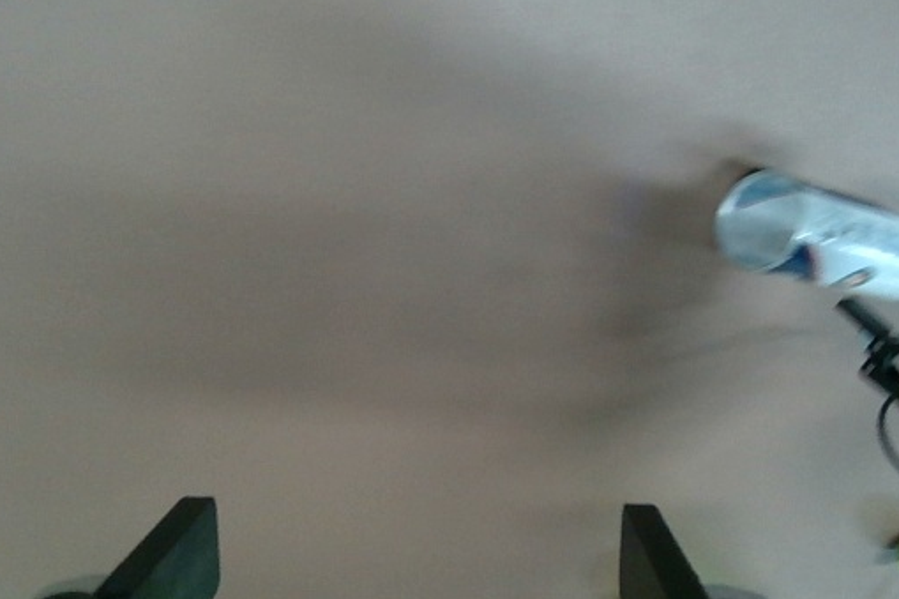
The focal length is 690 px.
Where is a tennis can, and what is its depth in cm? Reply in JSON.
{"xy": [839, 242], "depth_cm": 48.1}
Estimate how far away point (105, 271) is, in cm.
39.8
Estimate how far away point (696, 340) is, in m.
0.608
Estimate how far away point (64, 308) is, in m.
0.400
